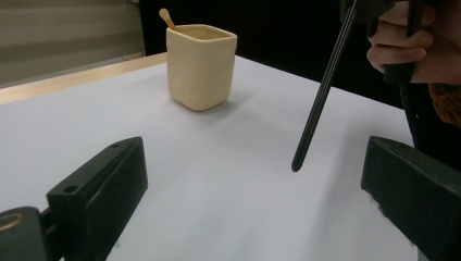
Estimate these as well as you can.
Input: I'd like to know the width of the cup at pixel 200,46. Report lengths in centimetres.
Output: ~9.7 centimetres
